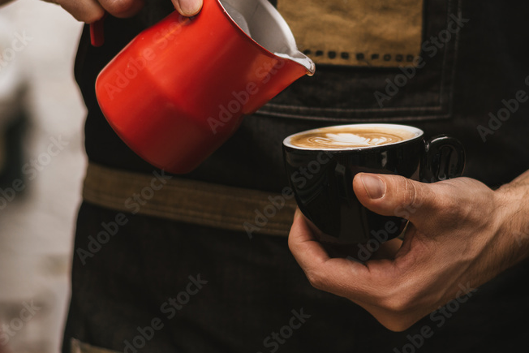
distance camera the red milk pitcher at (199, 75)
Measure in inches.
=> 16.9 inches
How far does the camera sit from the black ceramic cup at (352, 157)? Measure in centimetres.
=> 41.3 centimetres
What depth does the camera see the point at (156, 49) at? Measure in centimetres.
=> 43.8 centimetres
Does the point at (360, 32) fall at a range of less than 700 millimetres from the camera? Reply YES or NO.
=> YES
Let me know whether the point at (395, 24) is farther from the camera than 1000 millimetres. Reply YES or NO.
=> NO
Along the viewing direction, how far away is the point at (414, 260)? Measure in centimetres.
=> 43.7 centimetres
